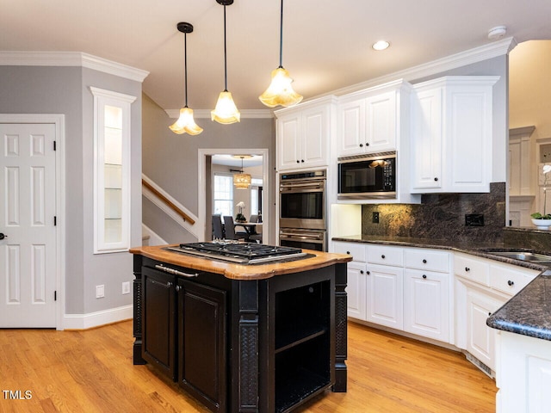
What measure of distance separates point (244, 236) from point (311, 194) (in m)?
5.26

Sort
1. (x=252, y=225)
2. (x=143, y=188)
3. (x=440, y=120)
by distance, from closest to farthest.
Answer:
(x=440, y=120)
(x=143, y=188)
(x=252, y=225)

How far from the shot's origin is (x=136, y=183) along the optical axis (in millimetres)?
3676

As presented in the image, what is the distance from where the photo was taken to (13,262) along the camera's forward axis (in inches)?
129

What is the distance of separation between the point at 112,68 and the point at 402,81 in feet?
9.42

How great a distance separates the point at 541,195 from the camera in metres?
6.00

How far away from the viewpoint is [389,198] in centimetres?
321

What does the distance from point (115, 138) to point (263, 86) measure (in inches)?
69.5

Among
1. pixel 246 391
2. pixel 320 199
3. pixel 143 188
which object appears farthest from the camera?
pixel 143 188

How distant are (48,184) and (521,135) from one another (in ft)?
24.5

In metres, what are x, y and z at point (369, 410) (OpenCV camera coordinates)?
(0.56, 1.21, 2.00)

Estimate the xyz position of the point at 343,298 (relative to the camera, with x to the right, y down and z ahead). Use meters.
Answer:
(0.43, 0.59, 2.17)

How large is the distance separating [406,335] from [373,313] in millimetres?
341

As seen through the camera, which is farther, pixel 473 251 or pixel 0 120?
pixel 0 120

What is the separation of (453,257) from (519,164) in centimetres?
502

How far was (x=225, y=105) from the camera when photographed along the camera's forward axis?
220cm

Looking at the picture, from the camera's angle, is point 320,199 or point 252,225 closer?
point 320,199

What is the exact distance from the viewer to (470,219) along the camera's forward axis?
10.3 ft

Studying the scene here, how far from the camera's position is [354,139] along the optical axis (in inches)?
136

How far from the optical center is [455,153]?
119 inches

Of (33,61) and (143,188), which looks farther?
(143,188)

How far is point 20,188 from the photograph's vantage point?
3.26 m

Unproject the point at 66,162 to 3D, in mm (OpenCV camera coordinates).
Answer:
(-2035, -432, 3297)
